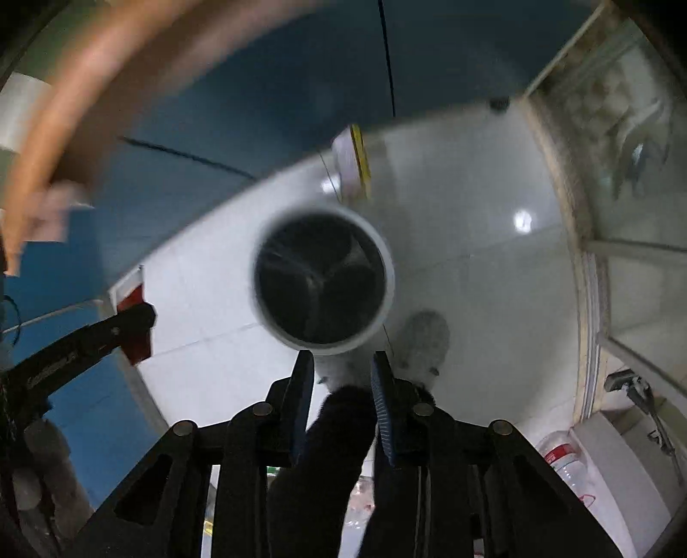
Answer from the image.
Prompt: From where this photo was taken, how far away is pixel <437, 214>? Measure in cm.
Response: Depth: 54.2 centimetres.

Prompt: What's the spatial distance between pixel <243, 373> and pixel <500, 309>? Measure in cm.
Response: Estimated: 72.2 centimetres.

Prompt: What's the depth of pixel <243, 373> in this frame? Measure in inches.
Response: I'd estimate 28.7 inches.

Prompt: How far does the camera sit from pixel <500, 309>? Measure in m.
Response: The camera is 0.551 metres from pixel <500, 309>.

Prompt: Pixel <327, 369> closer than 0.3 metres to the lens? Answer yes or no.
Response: No

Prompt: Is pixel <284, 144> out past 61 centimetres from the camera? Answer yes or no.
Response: No

